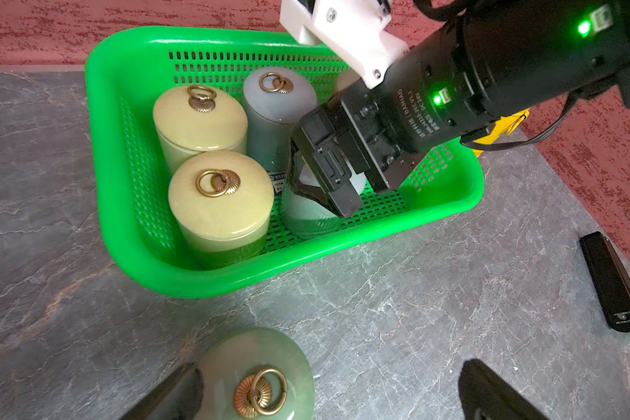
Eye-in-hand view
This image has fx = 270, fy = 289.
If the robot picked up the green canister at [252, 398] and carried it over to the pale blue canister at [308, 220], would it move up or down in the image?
up

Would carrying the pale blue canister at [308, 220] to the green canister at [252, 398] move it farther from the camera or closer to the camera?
closer

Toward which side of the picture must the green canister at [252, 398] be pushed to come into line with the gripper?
right

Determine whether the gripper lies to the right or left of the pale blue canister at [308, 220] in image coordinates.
right

